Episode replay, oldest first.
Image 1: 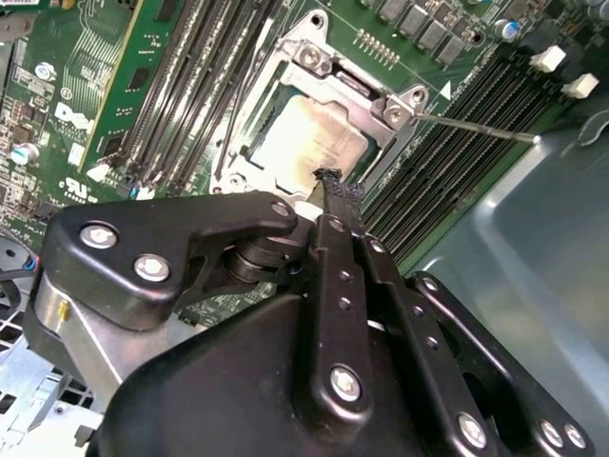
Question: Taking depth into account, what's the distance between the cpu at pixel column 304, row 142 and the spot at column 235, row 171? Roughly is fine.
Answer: 4cm

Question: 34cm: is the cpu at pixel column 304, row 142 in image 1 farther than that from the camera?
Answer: No

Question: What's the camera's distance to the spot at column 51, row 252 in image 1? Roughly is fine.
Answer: 7cm

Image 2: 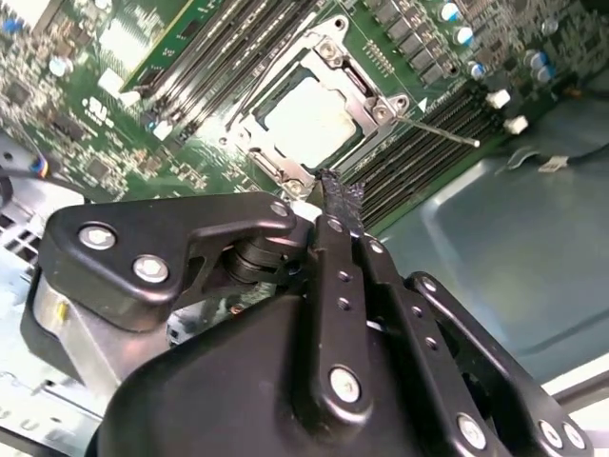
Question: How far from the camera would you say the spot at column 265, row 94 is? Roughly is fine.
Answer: 22cm

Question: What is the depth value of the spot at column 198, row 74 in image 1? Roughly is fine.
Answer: 17cm

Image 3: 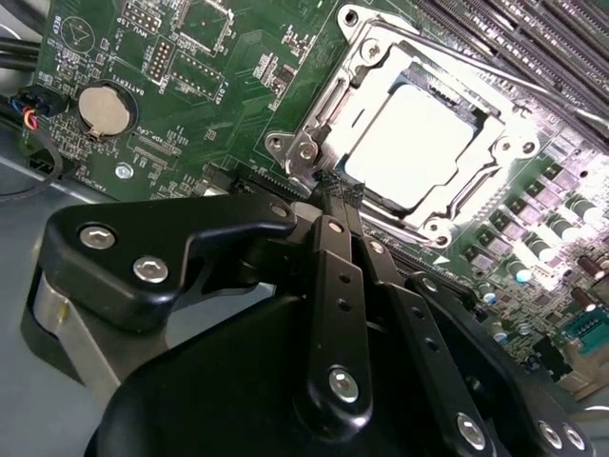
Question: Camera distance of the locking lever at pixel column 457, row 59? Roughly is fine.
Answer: 14cm

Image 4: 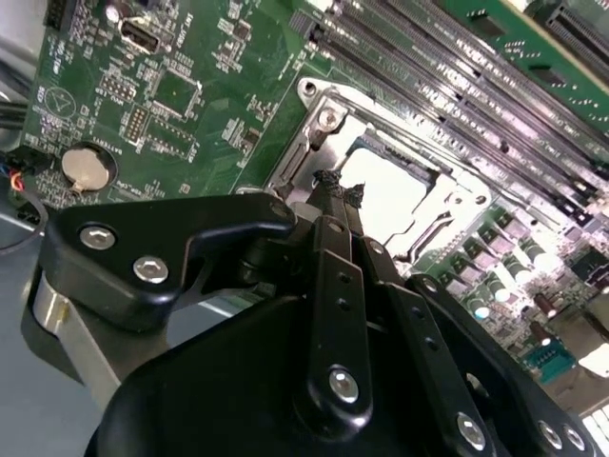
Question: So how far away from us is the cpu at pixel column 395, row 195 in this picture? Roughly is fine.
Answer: 17cm

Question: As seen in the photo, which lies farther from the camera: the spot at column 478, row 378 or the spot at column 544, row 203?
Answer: The spot at column 544, row 203

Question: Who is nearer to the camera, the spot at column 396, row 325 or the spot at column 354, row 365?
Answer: The spot at column 354, row 365

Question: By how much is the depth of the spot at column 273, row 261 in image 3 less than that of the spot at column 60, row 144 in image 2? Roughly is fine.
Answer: 13cm

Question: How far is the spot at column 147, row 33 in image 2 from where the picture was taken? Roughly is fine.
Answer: 20cm

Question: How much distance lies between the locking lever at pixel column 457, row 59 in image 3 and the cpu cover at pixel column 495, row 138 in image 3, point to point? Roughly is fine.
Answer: 4cm

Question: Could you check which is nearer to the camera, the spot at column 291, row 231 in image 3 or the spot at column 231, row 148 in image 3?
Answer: The spot at column 291, row 231 in image 3

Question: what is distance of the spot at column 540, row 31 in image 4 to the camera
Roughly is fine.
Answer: 11cm

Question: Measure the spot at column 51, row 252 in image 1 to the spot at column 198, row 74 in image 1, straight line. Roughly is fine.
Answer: 12cm

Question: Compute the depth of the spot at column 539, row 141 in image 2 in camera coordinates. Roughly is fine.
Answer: 21cm

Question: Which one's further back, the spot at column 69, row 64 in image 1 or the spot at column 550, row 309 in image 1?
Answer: The spot at column 69, row 64 in image 1

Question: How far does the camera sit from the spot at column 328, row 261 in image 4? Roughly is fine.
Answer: 10cm

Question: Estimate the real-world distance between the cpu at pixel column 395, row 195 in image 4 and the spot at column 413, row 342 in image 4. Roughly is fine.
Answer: 9cm

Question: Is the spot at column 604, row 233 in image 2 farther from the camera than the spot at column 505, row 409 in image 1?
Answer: Yes

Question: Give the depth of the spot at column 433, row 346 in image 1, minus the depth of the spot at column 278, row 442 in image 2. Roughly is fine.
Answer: 3cm

